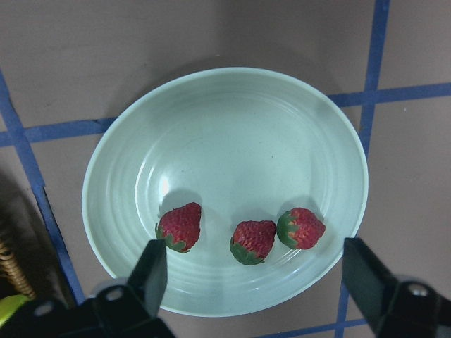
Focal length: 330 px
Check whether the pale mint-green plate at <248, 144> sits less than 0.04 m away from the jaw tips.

no

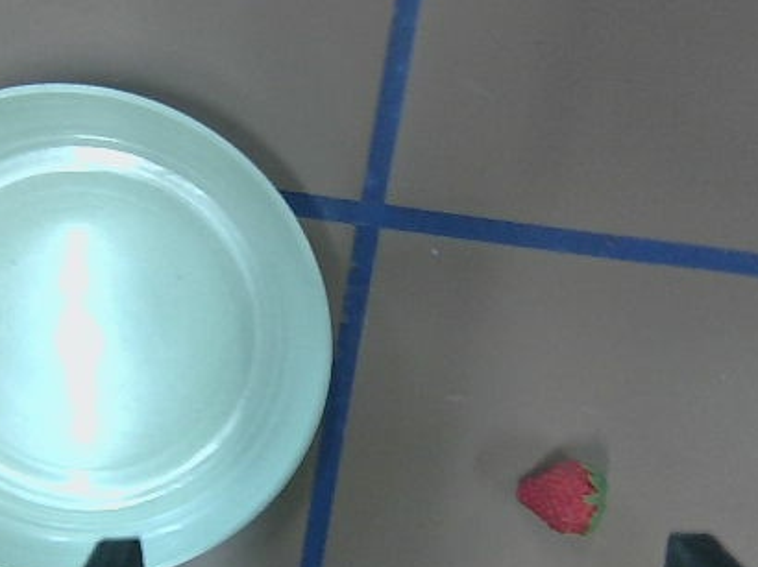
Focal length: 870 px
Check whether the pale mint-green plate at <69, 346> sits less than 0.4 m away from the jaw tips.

yes

